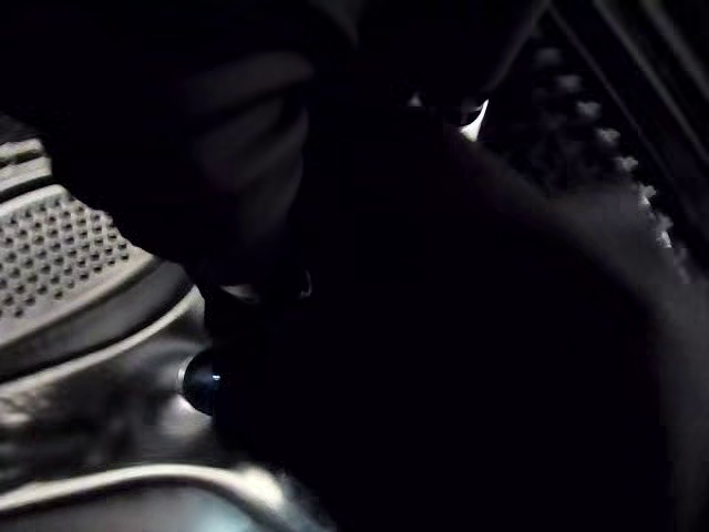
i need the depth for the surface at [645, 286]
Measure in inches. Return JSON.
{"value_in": 3.3}
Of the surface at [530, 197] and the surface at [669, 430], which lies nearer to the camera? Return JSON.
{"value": "surface at [669, 430]"}
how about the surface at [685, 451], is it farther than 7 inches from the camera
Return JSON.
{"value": false}
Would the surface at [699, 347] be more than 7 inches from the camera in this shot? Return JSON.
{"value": false}
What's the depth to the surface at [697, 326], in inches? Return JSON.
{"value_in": 3.1}
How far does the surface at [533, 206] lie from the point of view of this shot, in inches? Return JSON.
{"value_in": 3.7}
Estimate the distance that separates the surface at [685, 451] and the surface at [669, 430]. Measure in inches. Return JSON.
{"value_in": 0.2}
